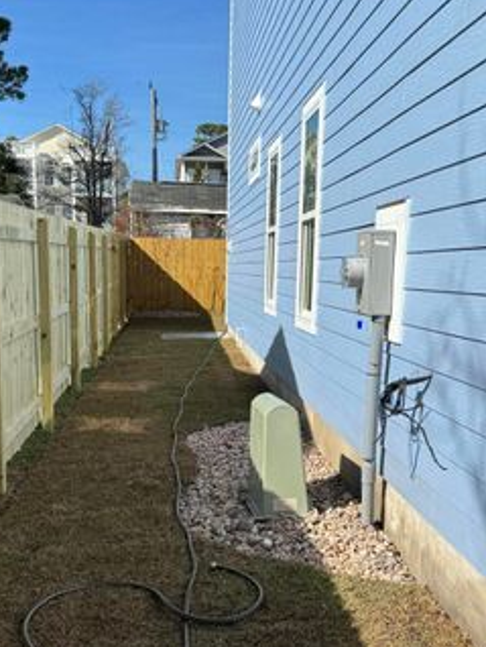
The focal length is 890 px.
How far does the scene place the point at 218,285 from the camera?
22.6 meters

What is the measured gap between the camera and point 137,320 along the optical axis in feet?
71.7

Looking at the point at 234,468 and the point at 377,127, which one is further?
the point at 234,468

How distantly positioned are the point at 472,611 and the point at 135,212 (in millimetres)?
37606

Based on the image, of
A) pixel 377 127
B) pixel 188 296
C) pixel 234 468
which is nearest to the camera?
pixel 377 127

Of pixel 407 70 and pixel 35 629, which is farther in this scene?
pixel 407 70

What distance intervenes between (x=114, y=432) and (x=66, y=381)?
2069 mm

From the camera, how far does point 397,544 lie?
4.40 m

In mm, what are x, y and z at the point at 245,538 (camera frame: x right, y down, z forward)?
(12, 1143, 4630)

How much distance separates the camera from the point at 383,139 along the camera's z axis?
195 inches

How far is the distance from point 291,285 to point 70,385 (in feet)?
9.44

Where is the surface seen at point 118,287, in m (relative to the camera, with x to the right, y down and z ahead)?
(-2.48, -0.68, 17.93)

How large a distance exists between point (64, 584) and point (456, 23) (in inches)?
114

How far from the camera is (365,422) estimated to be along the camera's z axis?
4765mm

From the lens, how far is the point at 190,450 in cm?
680

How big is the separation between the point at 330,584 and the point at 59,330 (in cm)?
565

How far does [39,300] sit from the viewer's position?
7.66 metres

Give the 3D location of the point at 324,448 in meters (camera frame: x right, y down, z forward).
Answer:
(0.59, 0.91, 6.42)

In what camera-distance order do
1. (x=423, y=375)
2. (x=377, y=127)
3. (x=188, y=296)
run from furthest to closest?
1. (x=188, y=296)
2. (x=377, y=127)
3. (x=423, y=375)

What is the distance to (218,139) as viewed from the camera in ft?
183

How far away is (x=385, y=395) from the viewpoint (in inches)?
177

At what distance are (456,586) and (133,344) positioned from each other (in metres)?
12.6
